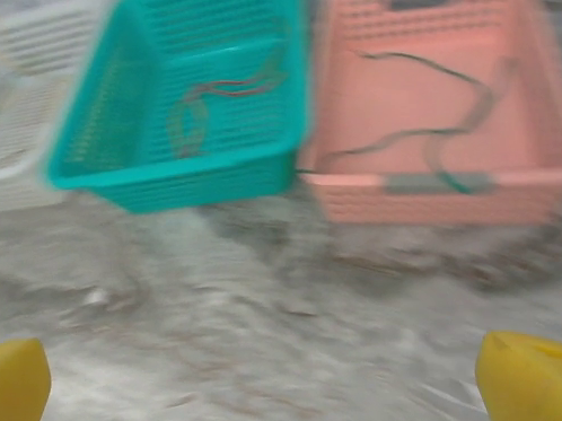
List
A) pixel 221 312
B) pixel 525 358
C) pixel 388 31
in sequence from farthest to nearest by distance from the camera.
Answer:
pixel 388 31, pixel 221 312, pixel 525 358

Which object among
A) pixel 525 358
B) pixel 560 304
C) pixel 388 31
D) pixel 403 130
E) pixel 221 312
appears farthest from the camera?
pixel 388 31

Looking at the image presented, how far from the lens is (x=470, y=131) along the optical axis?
0.461 meters

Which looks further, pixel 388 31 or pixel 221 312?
pixel 388 31

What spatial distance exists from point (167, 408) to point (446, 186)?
11.26 inches

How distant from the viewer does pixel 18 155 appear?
0.600 metres

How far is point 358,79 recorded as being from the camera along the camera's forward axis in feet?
1.775

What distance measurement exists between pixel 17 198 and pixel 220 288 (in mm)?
274

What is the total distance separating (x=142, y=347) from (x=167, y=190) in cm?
15.0

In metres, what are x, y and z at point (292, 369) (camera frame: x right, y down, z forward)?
(0.009, 0.129, 0.365)

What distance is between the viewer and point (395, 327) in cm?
36.7

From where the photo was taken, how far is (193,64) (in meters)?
0.635

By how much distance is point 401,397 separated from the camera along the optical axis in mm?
337

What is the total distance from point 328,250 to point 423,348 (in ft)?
0.385

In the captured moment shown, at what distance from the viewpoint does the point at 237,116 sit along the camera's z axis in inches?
21.69

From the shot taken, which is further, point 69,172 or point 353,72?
point 353,72

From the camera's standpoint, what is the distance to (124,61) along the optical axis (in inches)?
22.19

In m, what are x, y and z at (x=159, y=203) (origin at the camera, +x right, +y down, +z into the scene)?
(-0.130, -0.007, 0.467)

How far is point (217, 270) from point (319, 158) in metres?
0.147

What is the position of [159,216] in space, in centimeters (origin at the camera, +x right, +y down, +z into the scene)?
(-13.6, 0.6, 48.8)

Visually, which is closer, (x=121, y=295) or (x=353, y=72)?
(x=121, y=295)

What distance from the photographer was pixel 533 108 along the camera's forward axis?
42.5cm

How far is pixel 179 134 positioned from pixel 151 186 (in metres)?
0.151
